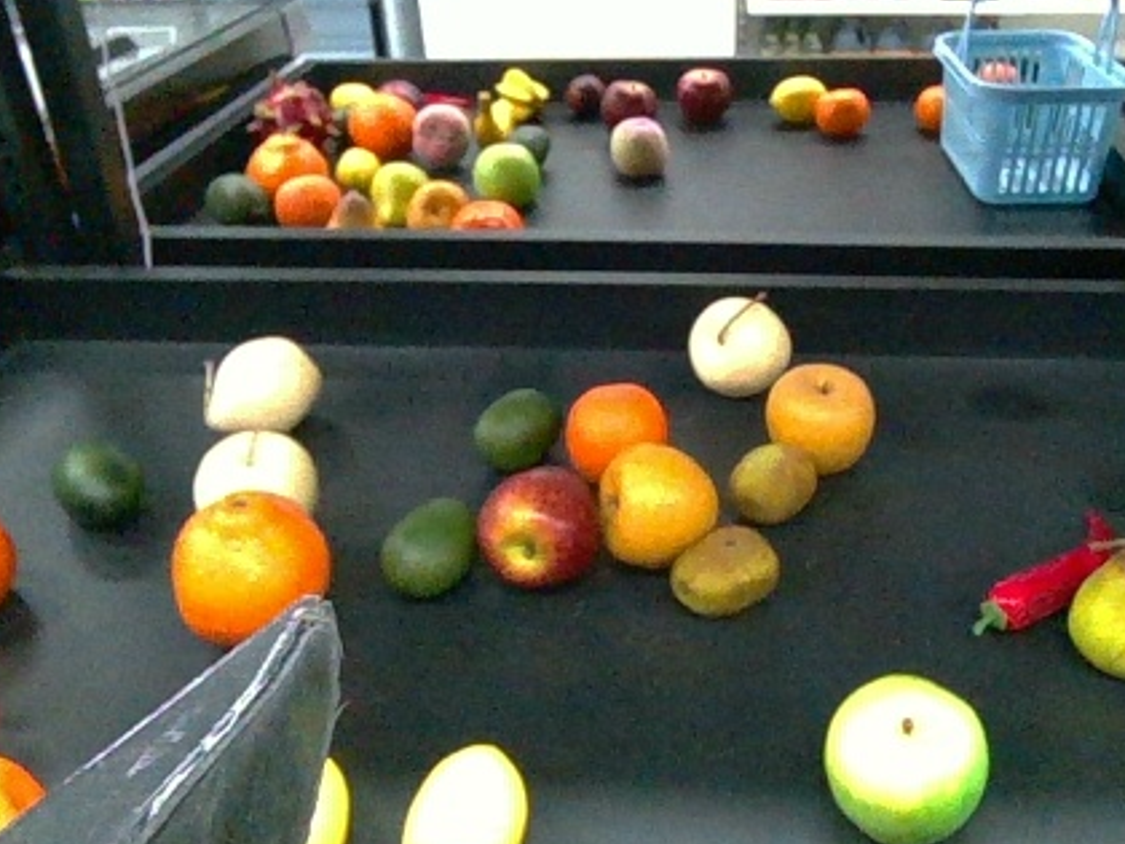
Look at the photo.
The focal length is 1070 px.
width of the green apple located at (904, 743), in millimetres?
~82mm
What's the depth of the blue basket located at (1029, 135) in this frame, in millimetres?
~1340mm
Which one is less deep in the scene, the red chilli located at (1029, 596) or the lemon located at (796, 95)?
the red chilli
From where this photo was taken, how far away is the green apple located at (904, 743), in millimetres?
~537mm
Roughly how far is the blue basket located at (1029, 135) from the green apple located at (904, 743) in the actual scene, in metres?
~1.007m
